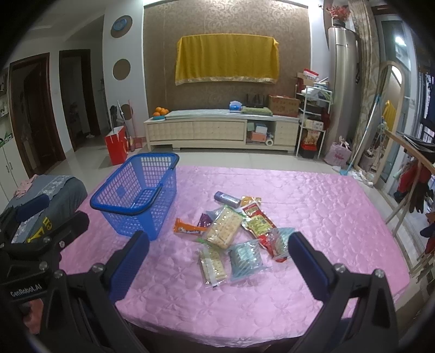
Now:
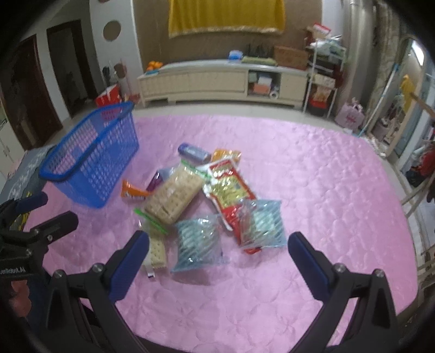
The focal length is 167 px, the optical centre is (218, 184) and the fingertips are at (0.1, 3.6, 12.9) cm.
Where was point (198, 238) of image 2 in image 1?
[249, 254]
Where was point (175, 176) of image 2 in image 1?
[223, 216]
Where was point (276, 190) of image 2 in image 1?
[289, 222]
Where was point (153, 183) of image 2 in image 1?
[202, 221]
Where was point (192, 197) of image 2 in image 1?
[236, 230]
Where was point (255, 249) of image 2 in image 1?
[283, 258]
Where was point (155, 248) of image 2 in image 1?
[216, 266]
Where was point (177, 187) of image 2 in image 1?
[226, 223]
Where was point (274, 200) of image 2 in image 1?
[291, 227]
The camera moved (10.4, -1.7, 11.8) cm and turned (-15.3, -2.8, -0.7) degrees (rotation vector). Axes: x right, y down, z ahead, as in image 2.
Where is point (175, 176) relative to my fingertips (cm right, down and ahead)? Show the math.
Same point in image 1: (223, 216)
Lens distortion: small
With the camera's turn undone = (223, 216) rotated by (15.3, 2.8, 0.7) degrees = (231, 171)
Shift in x = 231 - 175 = 56 px
Pixels from centre = 231 - 218 = 13 px
Depth = (focal length * move right - pixels from centre * move ahead) / shift = (167 * 10.4 - 13 * 11.8) / 56 = (1736.8 - 153.4) / 56 = 1583.4 / 56 = 28.3 cm
Right of the camera = (x - centre x) * depth / focal length = (175 - 218) * 28.3 / 167 = -7.3 cm
Down from the camera = (y - centre y) * depth / focal length = (176 - 184) * 28.3 / 167 = -1.4 cm
Offset = (right, down, depth) - fingertips = (-7.3, -1.4, 28.3) - (0.1, 3.6, 12.9) = (-7.4, -5.0, 15.4) cm
Between the fingers? no
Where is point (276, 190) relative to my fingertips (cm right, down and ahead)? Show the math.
Same point in image 1: (289, 222)
Lens distortion: too large to triangulate
Estimated depth: about 29.7 cm
Right of the camera: about 10.8 cm
Down from the camera: about 1.1 cm
Offset = (right, down, depth) - fingertips = (10.8, 1.1, 29.7) - (0.1, 3.6, 12.9) = (10.7, -2.5, 16.8) cm
Between the fingers? no
